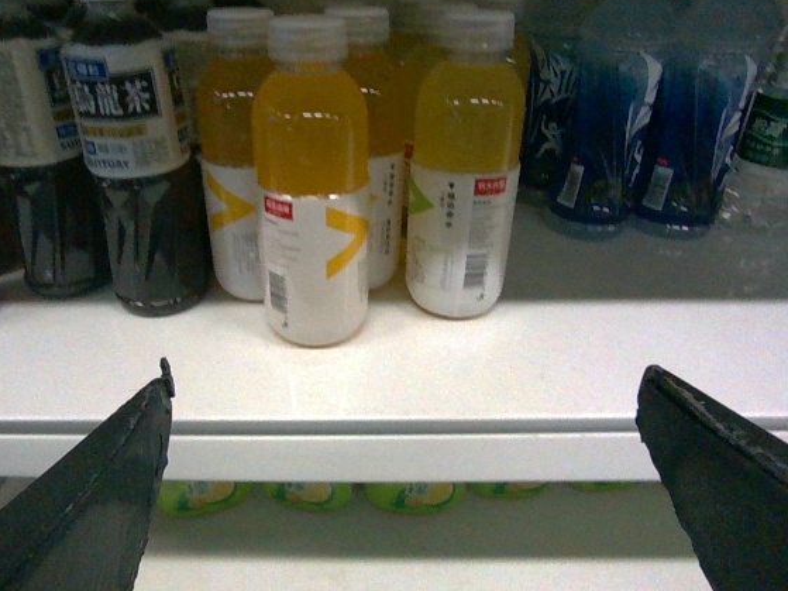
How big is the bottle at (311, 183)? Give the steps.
True size ≈ 18.1 cm
Edges: (308, 15), (314, 344)
Size in the image = sqrt((314 - 308)^2 + (344 - 15)^2) = 329 px
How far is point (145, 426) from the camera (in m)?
0.087
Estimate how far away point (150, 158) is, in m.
0.319
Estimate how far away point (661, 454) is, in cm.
9.1
